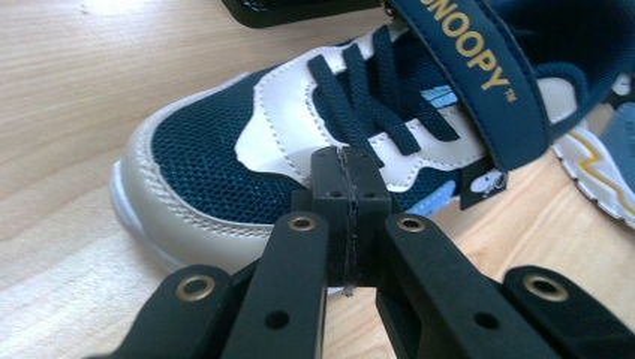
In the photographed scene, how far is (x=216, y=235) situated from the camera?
3.43 inches

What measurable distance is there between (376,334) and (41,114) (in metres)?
0.17

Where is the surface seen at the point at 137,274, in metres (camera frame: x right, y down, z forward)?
(-0.066, 0.035, 0.119)

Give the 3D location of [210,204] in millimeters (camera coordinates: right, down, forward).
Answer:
(-32, 7, 98)

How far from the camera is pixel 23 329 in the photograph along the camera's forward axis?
0.10 m

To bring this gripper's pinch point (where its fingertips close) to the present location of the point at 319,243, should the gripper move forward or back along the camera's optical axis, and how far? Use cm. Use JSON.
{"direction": "back", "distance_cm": 4.0}

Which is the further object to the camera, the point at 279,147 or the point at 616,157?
the point at 616,157

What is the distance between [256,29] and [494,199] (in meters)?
0.18

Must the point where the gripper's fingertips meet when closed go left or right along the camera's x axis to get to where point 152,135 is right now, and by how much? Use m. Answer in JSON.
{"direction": "left", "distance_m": 0.060}

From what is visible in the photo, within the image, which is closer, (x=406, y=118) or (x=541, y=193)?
(x=406, y=118)

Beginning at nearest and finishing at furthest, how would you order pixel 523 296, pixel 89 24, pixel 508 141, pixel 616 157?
pixel 523 296 → pixel 508 141 → pixel 89 24 → pixel 616 157

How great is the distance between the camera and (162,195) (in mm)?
100

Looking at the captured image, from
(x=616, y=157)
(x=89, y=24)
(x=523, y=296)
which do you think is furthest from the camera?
(x=616, y=157)

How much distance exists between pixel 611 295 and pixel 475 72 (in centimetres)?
20.0

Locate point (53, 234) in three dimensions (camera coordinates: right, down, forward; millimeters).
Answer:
(-94, 20, 115)

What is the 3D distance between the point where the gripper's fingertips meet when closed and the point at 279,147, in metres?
0.02

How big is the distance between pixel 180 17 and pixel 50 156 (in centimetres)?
10.2

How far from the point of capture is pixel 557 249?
0.674 feet

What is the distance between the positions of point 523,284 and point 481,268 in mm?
133

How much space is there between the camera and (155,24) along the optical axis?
0.17 metres

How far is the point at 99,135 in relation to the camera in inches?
5.36

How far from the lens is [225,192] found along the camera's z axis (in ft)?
0.34

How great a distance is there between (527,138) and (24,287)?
0.17 metres

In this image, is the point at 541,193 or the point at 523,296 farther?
the point at 541,193

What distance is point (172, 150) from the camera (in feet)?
0.35

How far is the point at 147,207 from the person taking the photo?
101 millimetres

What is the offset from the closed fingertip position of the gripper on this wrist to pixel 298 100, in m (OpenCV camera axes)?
(-0.011, -0.024, 0.010)
